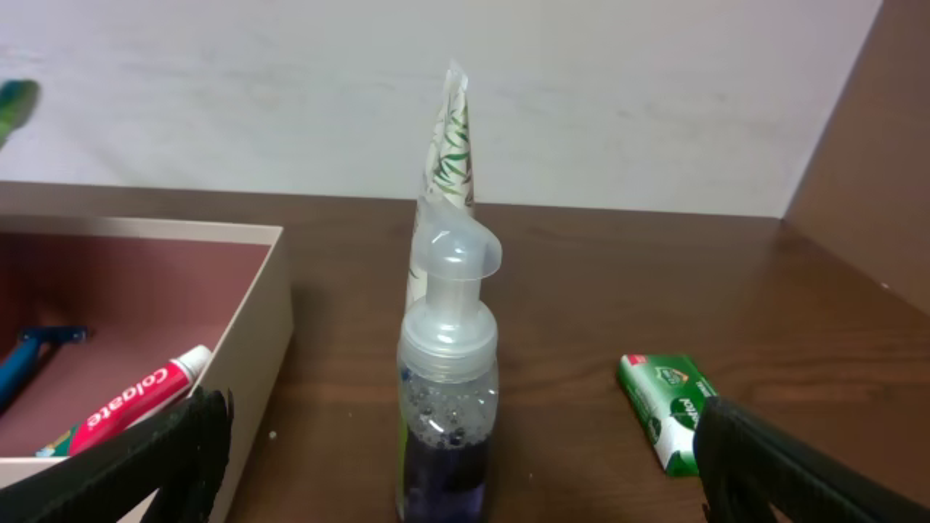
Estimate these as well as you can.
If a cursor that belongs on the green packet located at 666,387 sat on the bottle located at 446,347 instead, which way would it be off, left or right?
left

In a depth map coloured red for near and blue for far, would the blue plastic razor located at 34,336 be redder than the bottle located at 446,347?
no

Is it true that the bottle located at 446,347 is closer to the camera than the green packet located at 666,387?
yes

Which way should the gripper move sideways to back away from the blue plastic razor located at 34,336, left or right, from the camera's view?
right

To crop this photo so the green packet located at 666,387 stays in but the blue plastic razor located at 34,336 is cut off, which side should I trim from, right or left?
left

